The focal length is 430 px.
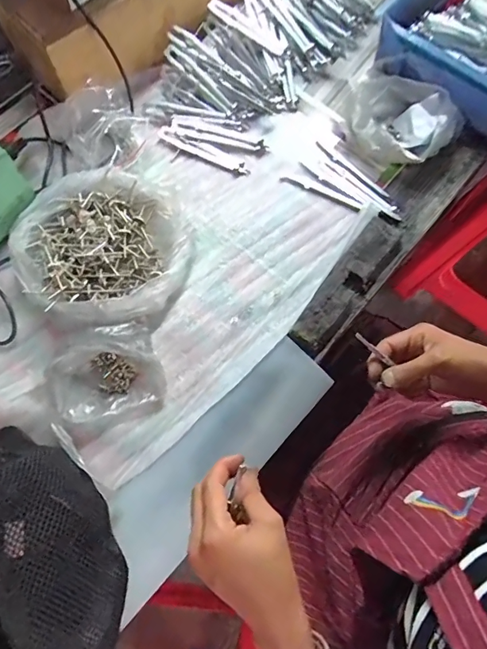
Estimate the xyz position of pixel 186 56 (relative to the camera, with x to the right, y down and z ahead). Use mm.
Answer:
(-72, -338, 539)

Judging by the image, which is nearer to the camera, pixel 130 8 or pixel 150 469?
pixel 150 469

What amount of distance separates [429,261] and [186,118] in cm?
85.3

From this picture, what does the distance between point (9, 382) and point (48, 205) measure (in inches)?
7.90

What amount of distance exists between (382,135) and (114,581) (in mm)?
545

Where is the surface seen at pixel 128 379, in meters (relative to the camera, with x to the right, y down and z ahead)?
(-0.122, 0.058, 0.454)

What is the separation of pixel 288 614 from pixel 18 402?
32.1 centimetres

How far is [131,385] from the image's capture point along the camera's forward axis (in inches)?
17.92

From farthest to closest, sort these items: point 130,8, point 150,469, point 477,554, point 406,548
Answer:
point 130,8 → point 150,469 → point 406,548 → point 477,554

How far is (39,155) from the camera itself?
1.692ft

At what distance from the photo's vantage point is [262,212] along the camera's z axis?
51.8 centimetres

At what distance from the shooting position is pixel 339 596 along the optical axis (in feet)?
1.390

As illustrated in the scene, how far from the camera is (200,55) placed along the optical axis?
541 millimetres

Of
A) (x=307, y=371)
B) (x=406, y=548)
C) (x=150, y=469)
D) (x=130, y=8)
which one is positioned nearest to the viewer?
(x=406, y=548)

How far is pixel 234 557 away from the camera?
30.3cm

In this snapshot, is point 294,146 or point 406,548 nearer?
point 406,548

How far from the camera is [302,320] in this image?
46.5 cm

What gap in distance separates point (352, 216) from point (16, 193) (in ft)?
1.257

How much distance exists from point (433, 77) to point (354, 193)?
153mm

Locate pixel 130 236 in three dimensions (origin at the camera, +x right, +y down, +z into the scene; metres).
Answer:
(-0.131, -0.101, 0.494)

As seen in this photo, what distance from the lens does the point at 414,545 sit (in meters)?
0.300

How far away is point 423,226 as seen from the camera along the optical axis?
525 millimetres

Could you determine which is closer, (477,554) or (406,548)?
(477,554)
